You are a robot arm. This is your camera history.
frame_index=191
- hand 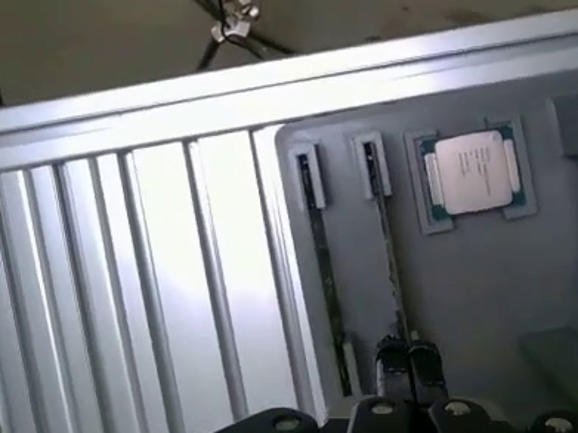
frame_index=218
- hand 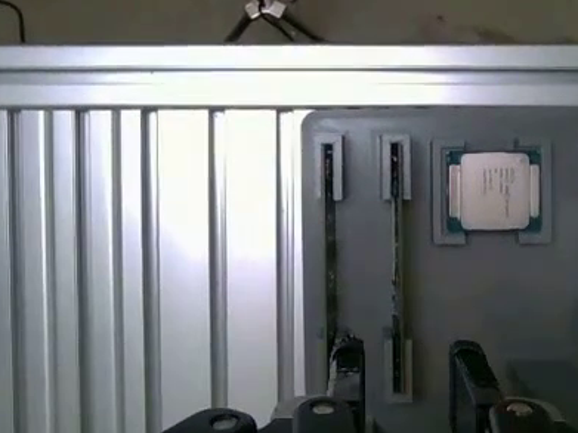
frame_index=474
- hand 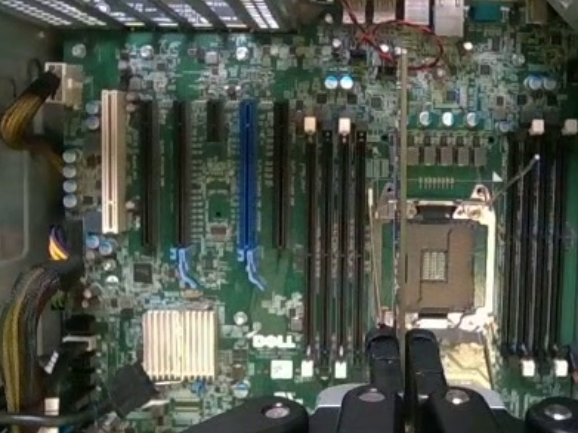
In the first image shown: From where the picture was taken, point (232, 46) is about 82.6 cm away.
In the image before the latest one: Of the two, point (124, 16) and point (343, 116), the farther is point (124, 16).
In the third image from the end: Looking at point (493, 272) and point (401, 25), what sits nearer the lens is point (493, 272).
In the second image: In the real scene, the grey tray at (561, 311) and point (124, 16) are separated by 108.8 cm, point to point.
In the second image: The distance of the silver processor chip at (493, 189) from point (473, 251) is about 3.8 cm.
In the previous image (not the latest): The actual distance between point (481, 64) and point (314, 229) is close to 13.4 cm.
